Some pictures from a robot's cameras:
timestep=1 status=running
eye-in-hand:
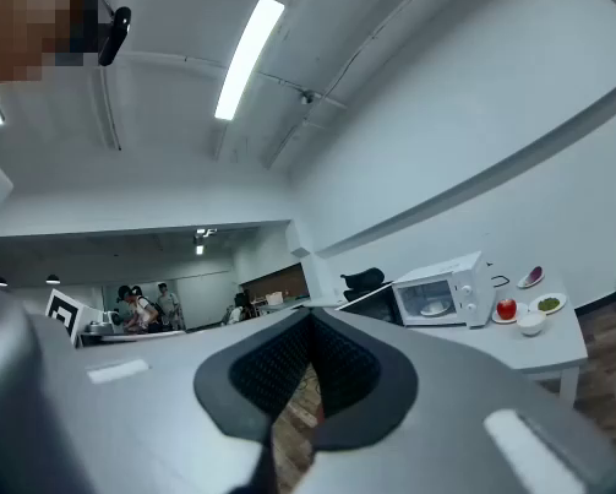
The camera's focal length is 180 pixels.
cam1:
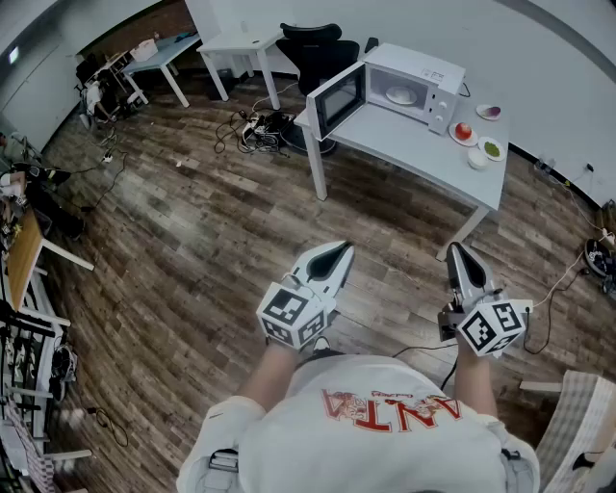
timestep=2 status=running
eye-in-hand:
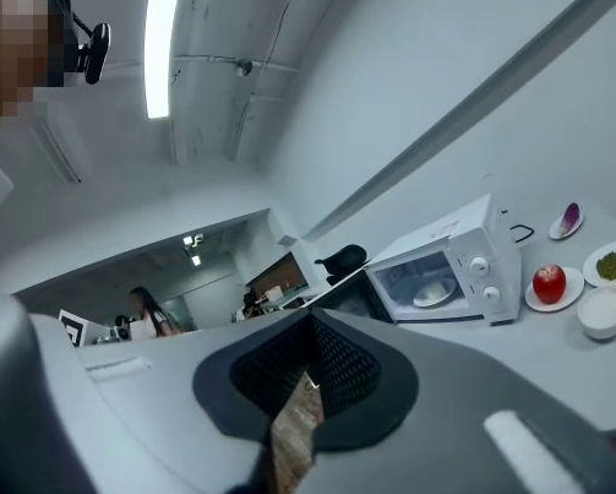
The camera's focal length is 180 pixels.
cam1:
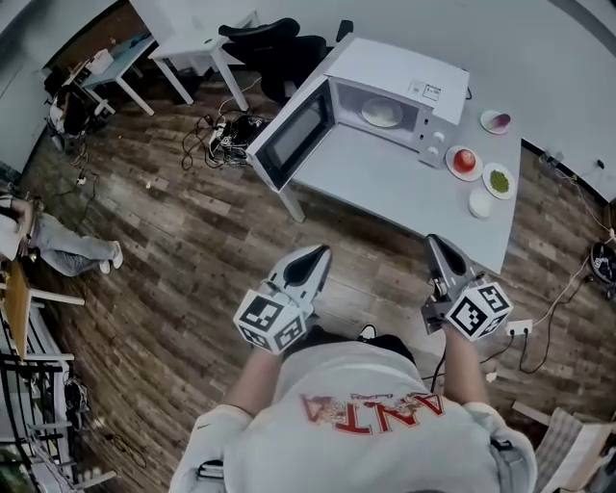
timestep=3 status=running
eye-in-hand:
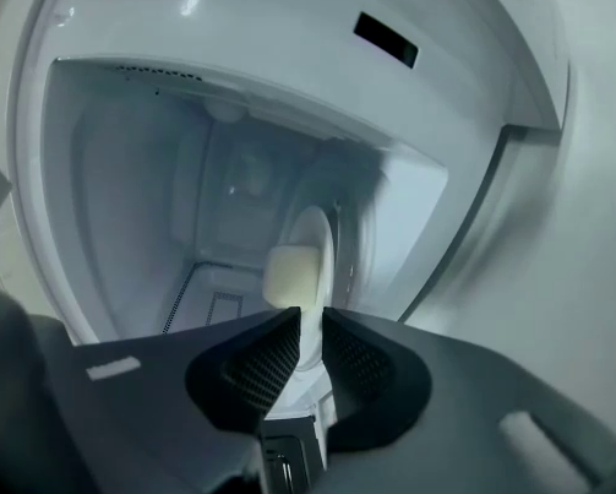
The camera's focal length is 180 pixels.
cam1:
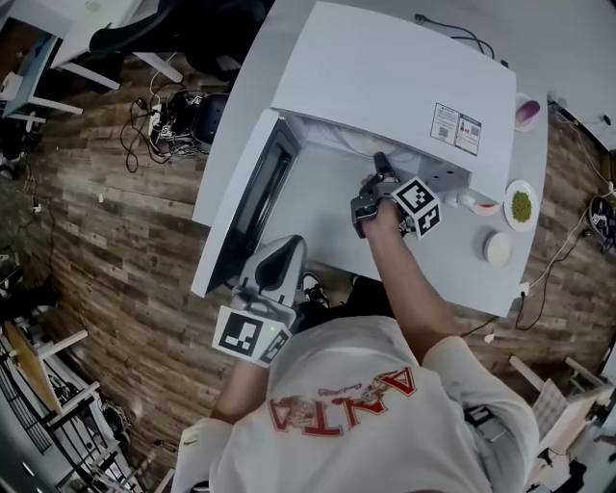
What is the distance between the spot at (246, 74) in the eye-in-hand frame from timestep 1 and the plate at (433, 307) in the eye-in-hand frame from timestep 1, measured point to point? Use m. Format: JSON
{"value_m": 2.13}
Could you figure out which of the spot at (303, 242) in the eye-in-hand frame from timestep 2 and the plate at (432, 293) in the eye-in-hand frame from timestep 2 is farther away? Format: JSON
{"value": "spot at (303, 242) in the eye-in-hand frame from timestep 2"}
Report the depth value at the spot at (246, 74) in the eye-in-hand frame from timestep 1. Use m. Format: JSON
{"value_m": 1.12}
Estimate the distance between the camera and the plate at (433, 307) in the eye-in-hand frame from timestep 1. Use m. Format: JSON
{"value_m": 0.80}
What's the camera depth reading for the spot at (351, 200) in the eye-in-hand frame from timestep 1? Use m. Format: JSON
{"value_m": 2.28}
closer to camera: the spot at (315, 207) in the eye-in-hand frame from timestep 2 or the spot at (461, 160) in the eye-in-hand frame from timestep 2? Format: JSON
{"value": "spot at (461, 160) in the eye-in-hand frame from timestep 2"}
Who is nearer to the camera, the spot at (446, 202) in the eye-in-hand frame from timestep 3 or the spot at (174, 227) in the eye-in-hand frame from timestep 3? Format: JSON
{"value": "spot at (446, 202) in the eye-in-hand frame from timestep 3"}
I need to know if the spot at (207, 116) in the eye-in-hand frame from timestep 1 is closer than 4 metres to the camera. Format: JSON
{"value": true}
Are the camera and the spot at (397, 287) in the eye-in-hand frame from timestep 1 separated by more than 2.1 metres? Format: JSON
{"value": false}
